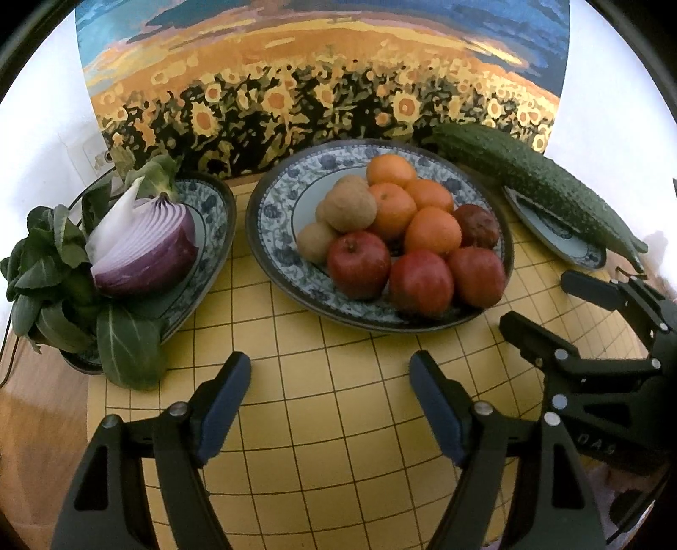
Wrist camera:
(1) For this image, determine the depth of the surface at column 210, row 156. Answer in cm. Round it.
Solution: The surface at column 210, row 156 sits about 19 centimetres away.
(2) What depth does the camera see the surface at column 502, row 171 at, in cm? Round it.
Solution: 16 centimetres or so.
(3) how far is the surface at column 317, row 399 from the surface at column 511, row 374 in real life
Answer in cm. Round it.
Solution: Roughly 11 centimetres in a straight line.
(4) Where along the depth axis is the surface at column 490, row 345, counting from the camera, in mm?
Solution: The camera is 123 millimetres from the surface at column 490, row 345.
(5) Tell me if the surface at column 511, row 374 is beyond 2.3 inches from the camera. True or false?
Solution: True
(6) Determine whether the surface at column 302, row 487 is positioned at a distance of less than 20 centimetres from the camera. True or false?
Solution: True
